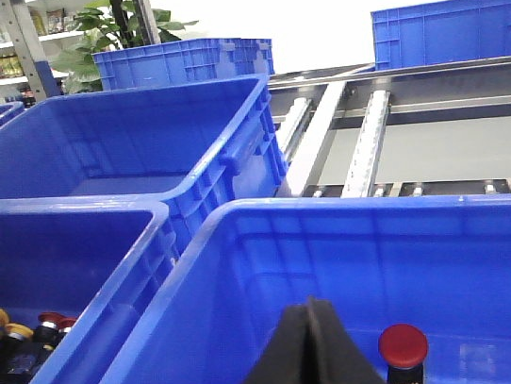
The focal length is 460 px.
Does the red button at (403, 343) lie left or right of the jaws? Right.
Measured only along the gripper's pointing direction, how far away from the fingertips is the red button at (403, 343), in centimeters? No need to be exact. 20 centimeters.
